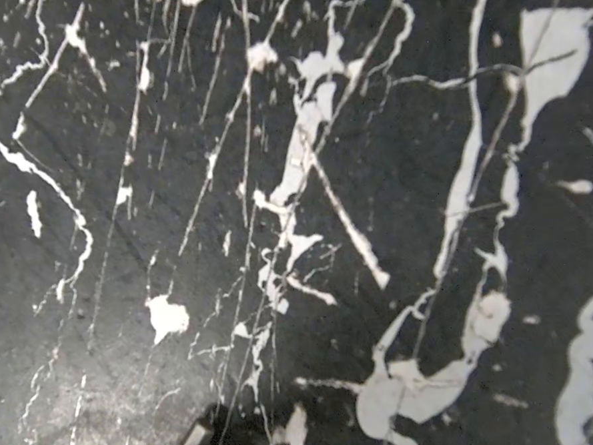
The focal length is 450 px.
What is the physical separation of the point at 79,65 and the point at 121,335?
0.065 metres

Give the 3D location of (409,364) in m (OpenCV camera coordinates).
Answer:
(0.024, 0.030, 0.100)

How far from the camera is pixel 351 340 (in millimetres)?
102

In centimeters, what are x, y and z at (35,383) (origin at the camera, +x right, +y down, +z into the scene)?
(-6.8, 3.9, 10.7)

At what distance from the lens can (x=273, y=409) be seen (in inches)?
4.02

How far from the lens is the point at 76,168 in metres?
0.110

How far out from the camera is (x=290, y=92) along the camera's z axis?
10.7 cm

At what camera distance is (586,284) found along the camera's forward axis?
0.099 meters

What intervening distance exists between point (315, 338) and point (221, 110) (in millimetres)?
55

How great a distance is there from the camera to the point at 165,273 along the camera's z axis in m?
0.106

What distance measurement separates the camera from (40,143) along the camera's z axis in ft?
0.366

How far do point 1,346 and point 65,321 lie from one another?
2.0 cm

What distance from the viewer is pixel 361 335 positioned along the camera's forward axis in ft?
0.333

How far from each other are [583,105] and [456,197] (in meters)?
0.030

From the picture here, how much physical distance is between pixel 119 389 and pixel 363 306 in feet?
0.206

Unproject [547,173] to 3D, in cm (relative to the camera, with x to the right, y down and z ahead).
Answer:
(5.1, -0.9, 10.1)

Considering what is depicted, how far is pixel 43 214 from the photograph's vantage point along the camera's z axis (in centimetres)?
11.0

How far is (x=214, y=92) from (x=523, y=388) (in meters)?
0.092
